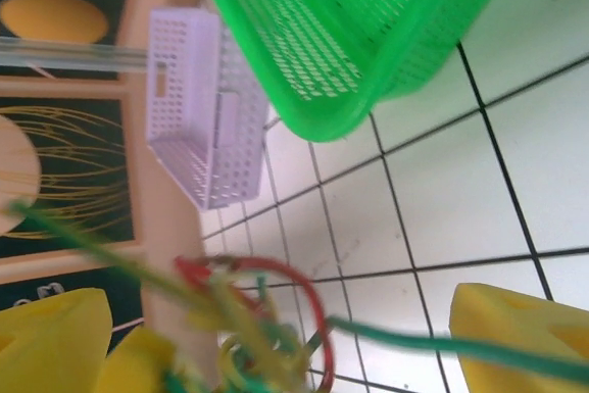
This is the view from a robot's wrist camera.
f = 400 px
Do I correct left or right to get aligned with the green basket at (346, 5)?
Easy: right.
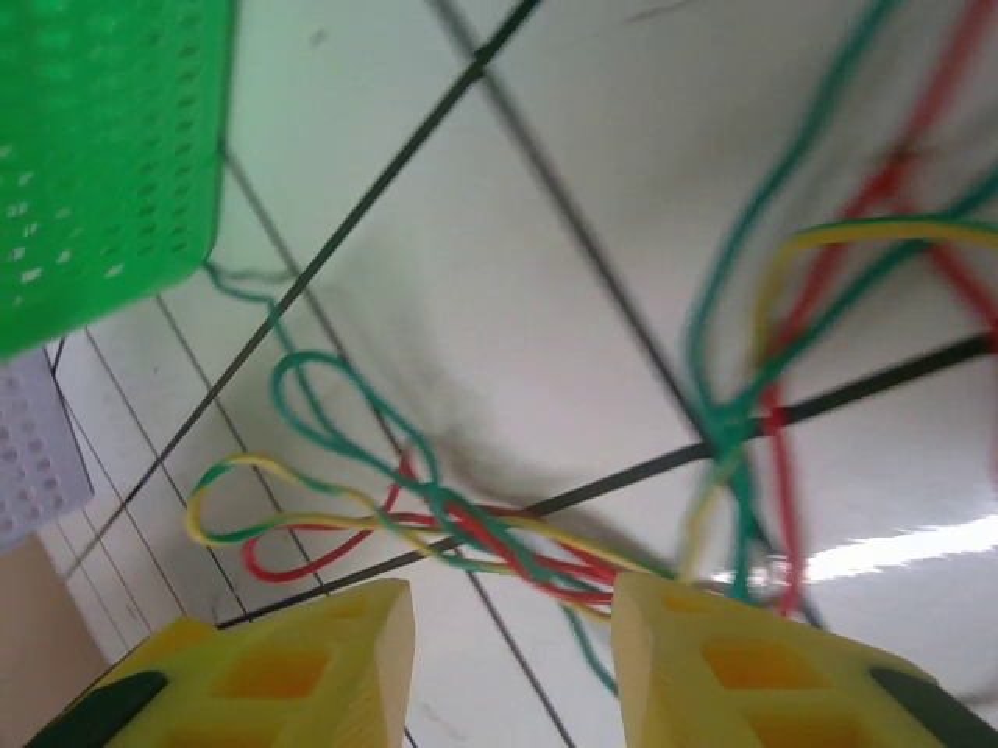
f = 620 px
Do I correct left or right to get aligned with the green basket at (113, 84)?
Easy: left.
